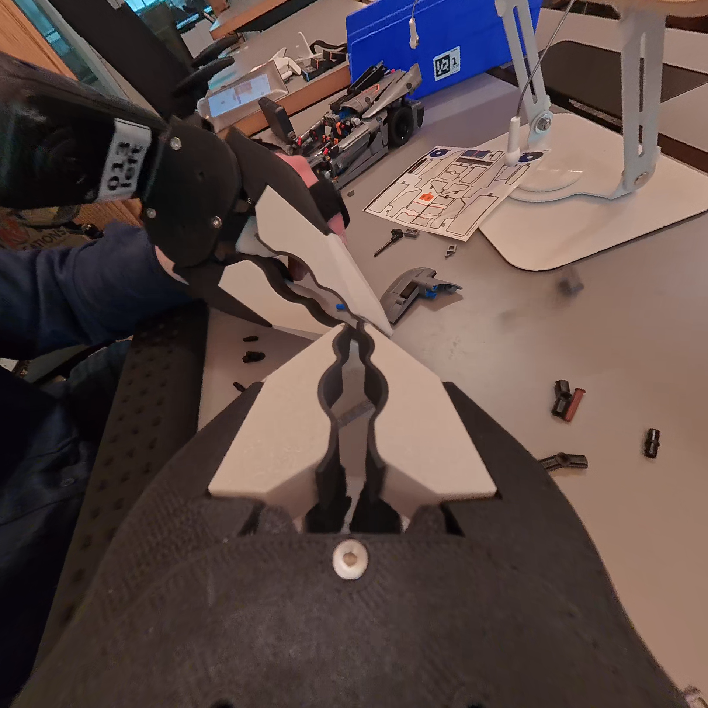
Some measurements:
Which sits closer to the camera, the surface at (x=10, y=556) or the surface at (x=372, y=641), in this frame?
Answer: The surface at (x=372, y=641)
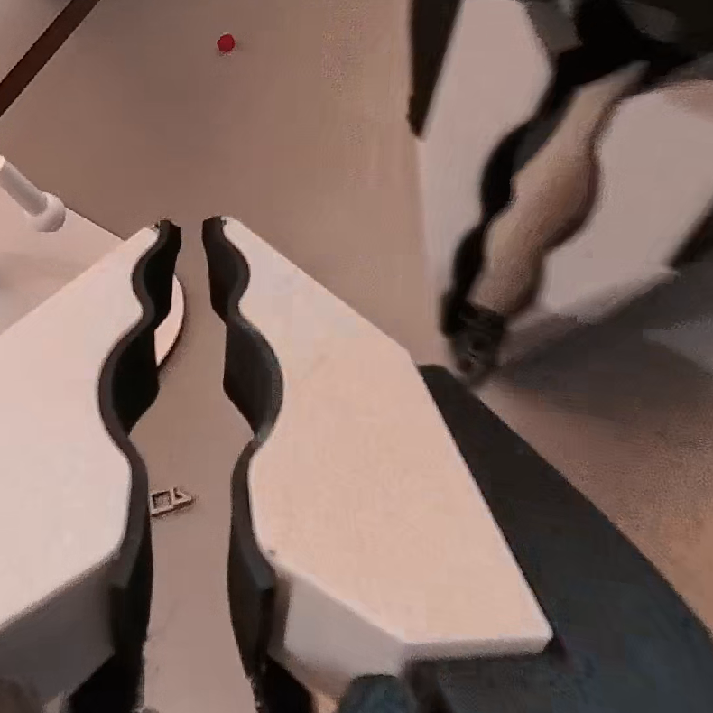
Which sits closer to the camera, the surface at (x=385, y=208) or the surface at (x=42, y=439), in this frame?
Answer: The surface at (x=42, y=439)
